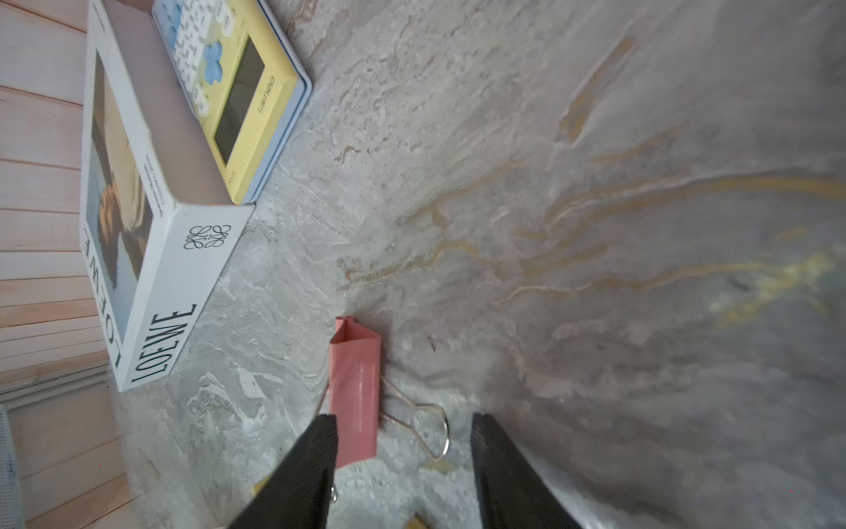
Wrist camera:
With respect to the fingers, the pink clip is located on the left.
The forward distance from the fingertips along the gripper's pointing direction to the pink clip is 22 mm.
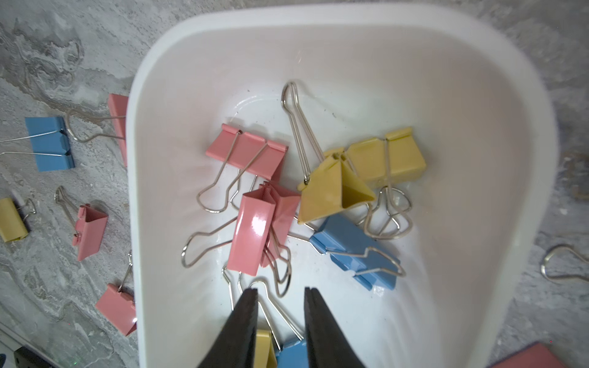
With respect to the fingers, the shallow white plastic storage box at <318, 18> is located on the right.
The forward distance from the fingertips along the gripper's pointing direction to the glossy pink binder clip at <254, 232> is 34 mm.
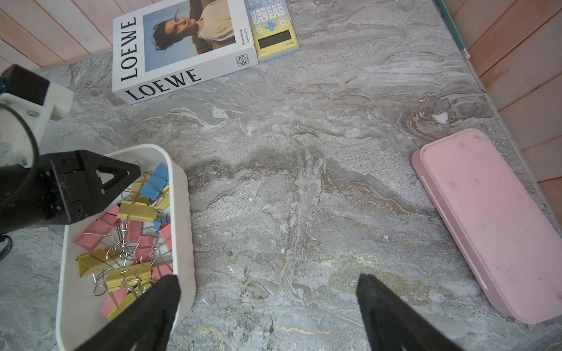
With respect to the fingers, the flat pink case at <486, 228> is located on the right.
The forward distance from the fingertips along the gripper's pointing direction to the flat pink case at <486, 228> is 121 mm.
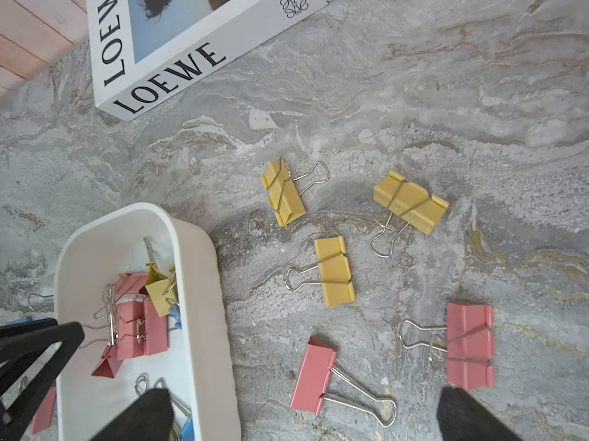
With respect to the fingers, the storage box at <204, 294> is located on the left.
The forward distance from the fingertips along the gripper's pointing direction to the storage box at <204, 294> is 142 mm.
